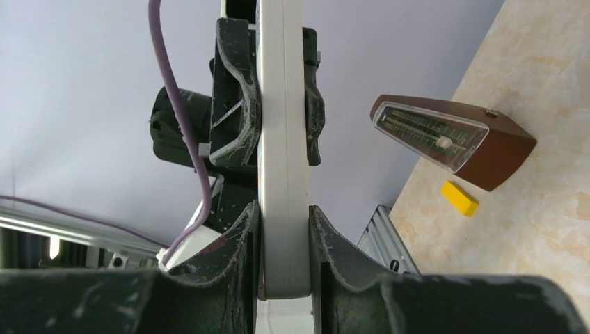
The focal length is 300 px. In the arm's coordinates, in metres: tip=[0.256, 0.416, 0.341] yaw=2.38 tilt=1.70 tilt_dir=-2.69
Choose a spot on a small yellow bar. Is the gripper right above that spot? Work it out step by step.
Small yellow bar: at (465, 204)
Where the gripper would land: right of the image
Offset right in the image ≈ -0.069 m
Offset up in the image ≈ 0.255 m
Image right, in the arm's axes = (cos(yaw), sin(yaw)) = (cos(2.38), sin(2.38)) = (-0.724, 0.690)
Image up, in the arm's axes = (-sin(yaw), cos(yaw)) = (-0.690, -0.724)
Move = offset right * image right + offset up * image up = -0.069 * (-0.724, 0.690) + 0.255 * (-0.690, -0.724) = (-0.126, -0.232) m
New position = tip + move = (0.256, 0.416) + (-0.126, -0.232) = (0.130, 0.184) m
Distance to move = sqrt((-0.126)^2 + (-0.232)^2) = 0.264 m
Lined up (within 0.02 m)? 0.264 >= 0.02, so no
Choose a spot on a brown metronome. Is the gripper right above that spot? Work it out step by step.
Brown metronome: at (461, 135)
Where the gripper would land: right of the image
Offset right in the image ≈ 0.026 m (measured parallel to the ground, though from here the point appears left of the landing spot)
Offset up in the image ≈ 0.248 m
Image right, in the arm's axes = (cos(yaw), sin(yaw)) = (cos(2.38), sin(2.38)) = (-0.724, 0.690)
Image up, in the arm's axes = (-sin(yaw), cos(yaw)) = (-0.690, -0.724)
Move = offset right * image right + offset up * image up = 0.026 * (-0.724, 0.690) + 0.248 * (-0.690, -0.724) = (-0.190, -0.162) m
New position = tip + move = (0.256, 0.416) + (-0.190, -0.162) = (0.066, 0.254) m
Distance to move = sqrt((-0.190)^2 + (-0.162)^2) = 0.250 m
Lined up (within 0.02 m)? 0.250 >= 0.02, so no
